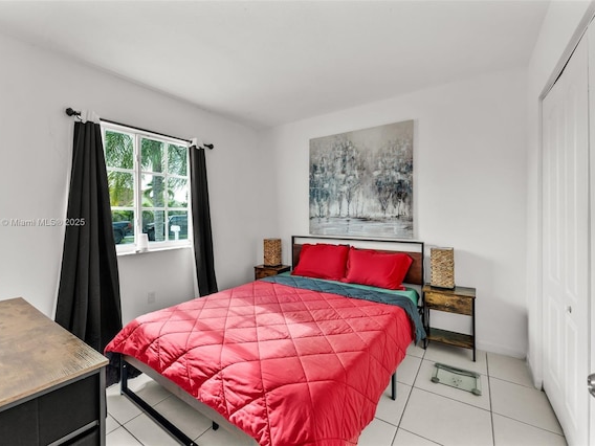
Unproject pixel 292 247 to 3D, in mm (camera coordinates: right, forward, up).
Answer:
(-73, 3866, -332)

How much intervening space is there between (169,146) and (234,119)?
39.7 inches

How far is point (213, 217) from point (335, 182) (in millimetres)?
1580

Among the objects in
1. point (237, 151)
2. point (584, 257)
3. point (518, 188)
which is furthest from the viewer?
point (237, 151)

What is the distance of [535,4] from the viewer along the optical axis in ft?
6.06

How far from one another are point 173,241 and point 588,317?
323 centimetres

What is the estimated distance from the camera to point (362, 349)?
168cm

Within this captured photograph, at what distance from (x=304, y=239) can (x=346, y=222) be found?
0.65 meters

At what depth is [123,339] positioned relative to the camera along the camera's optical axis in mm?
1956

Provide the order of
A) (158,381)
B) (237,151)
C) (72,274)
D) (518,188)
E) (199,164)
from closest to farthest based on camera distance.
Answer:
(158,381) < (72,274) < (518,188) < (199,164) < (237,151)

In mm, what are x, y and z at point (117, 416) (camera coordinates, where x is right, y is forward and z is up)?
(-1221, 1889, -1310)

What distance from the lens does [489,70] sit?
2700mm

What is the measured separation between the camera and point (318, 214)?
3.71 metres

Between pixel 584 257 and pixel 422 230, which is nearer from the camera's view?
pixel 584 257

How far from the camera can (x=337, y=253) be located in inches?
131

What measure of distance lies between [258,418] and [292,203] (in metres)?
2.95

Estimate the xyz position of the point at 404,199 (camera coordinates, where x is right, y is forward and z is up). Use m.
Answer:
(1.15, 3.15, 0.26)

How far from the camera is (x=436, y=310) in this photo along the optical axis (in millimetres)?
2911

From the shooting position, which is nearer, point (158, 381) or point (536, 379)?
point (158, 381)

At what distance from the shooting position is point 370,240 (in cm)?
335

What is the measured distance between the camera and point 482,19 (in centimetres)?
196

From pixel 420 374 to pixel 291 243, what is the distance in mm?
2121

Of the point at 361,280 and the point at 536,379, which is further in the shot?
the point at 361,280
